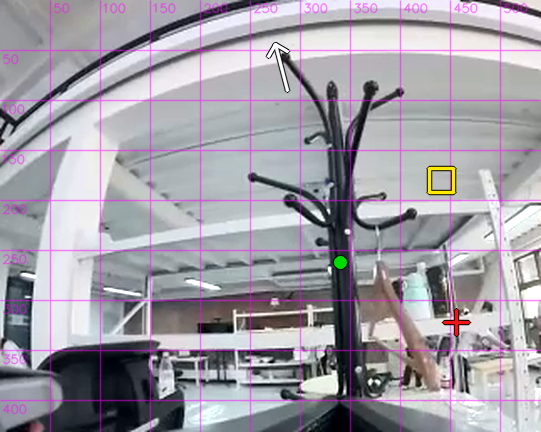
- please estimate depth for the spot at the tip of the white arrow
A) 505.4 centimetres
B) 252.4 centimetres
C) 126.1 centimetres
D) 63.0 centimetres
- C
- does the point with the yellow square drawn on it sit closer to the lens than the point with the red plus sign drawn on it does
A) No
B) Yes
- A
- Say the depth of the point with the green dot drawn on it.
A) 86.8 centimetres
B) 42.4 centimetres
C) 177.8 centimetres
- B
